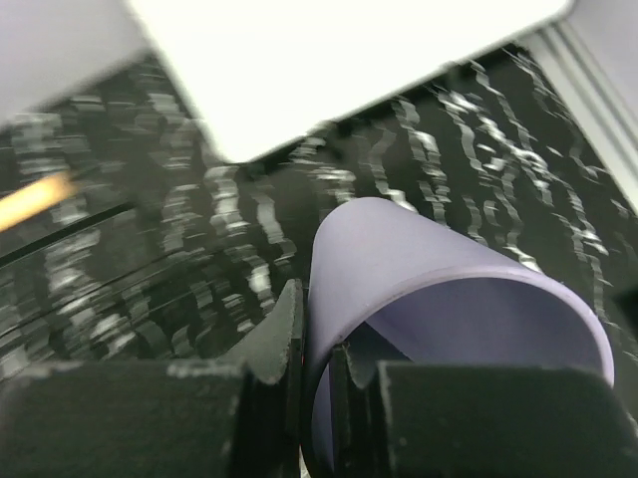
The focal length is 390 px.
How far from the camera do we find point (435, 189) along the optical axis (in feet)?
1.400

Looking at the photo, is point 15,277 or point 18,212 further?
point 15,277

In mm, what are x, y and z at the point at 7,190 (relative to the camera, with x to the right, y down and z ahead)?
(-417, -70, 510)

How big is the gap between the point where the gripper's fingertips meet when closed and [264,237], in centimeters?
30.5

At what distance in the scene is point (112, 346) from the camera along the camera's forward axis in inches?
17.75

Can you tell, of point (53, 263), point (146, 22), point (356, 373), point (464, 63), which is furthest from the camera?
point (53, 263)

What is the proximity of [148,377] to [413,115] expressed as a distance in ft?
1.498

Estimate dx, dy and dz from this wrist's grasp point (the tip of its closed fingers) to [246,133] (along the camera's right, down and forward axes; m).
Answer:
(-0.081, -0.139, 0.275)

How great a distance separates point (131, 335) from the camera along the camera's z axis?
17.69 inches

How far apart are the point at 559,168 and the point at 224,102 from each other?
1.184 feet

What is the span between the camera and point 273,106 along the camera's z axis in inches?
16.41

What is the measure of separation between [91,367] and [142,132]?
0.528 metres

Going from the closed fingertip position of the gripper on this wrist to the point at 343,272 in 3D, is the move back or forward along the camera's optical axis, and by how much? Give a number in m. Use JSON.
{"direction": "back", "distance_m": 0.018}

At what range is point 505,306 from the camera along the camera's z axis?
0.484 feet

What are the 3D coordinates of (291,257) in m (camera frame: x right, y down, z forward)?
(-0.035, 0.016, 0.437)

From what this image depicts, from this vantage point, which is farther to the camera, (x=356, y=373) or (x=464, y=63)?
(x=464, y=63)

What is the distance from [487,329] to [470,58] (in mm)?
371

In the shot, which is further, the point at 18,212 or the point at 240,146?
the point at 240,146

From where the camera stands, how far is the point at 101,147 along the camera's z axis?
0.500 metres

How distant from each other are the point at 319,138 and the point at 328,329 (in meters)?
0.383

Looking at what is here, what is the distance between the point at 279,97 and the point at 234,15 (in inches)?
3.38

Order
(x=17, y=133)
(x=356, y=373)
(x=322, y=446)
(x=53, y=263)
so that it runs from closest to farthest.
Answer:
(x=356, y=373), (x=322, y=446), (x=53, y=263), (x=17, y=133)

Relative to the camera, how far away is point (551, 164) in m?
0.413

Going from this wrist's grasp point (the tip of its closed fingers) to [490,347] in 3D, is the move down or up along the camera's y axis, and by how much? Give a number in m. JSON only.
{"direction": "down", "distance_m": 0.021}

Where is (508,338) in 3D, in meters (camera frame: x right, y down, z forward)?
(0.069, 0.035, 0.144)

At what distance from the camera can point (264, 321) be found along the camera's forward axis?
0.105 m

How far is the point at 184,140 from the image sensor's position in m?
0.483
